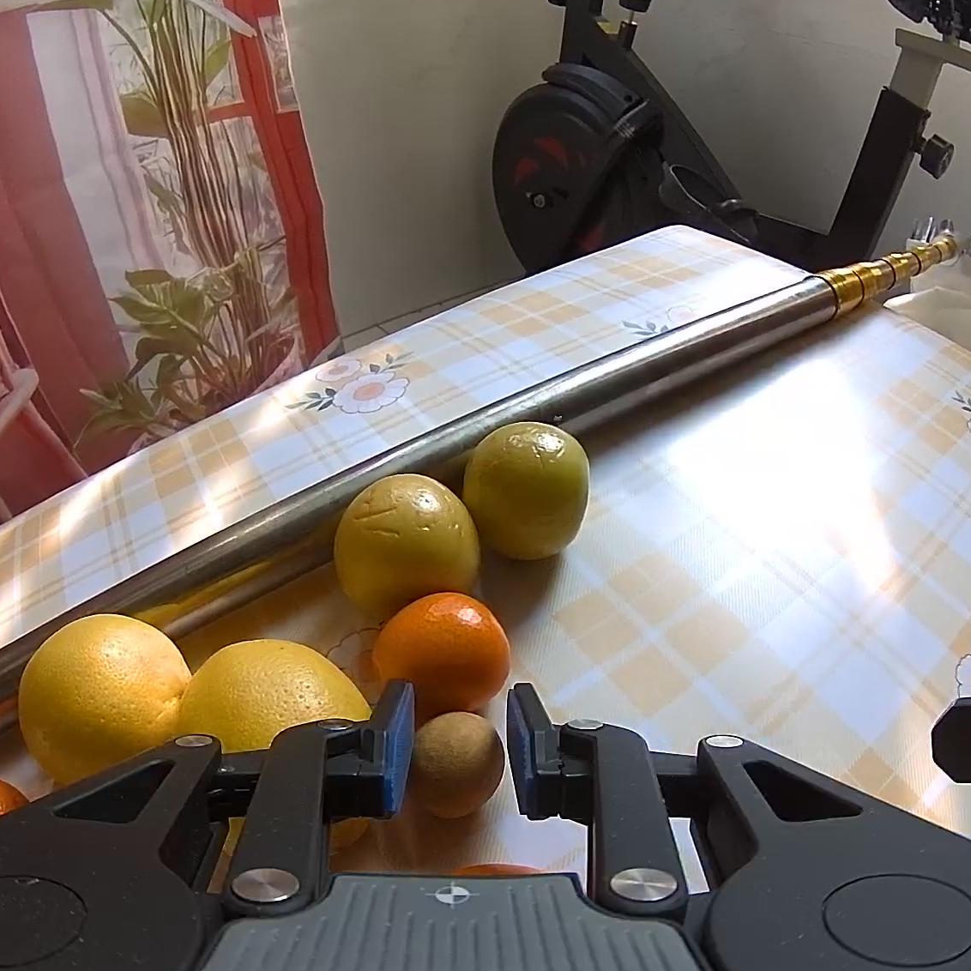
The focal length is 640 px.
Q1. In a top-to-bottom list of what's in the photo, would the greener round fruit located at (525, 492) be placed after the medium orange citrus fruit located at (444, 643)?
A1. no

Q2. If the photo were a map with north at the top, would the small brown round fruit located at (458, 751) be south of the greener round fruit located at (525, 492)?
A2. yes

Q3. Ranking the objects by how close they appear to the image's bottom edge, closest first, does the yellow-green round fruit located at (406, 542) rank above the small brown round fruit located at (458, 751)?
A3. no

